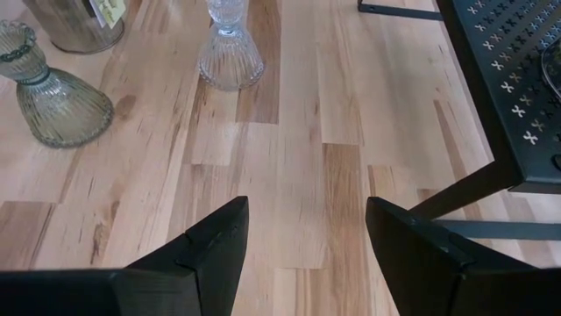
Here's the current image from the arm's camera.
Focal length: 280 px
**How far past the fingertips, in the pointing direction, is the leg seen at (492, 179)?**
Still 3.6 centimeters.

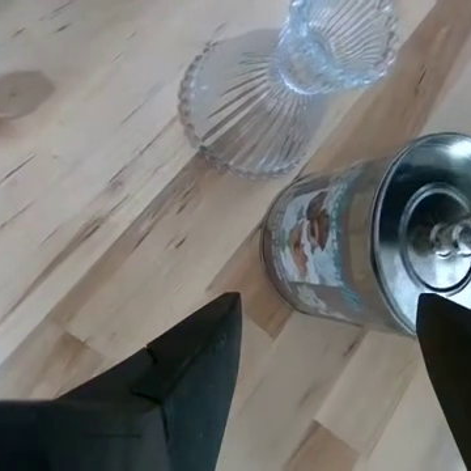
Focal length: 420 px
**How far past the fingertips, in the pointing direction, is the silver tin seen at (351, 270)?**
Still 3.4 centimeters.

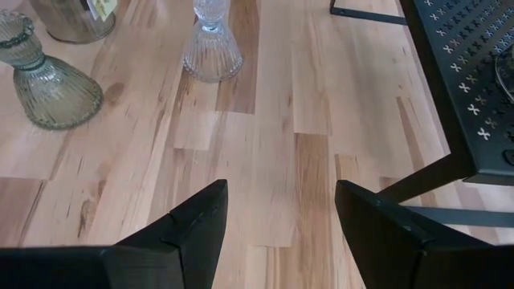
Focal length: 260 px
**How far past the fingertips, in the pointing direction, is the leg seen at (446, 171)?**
Still 3.7 centimeters.

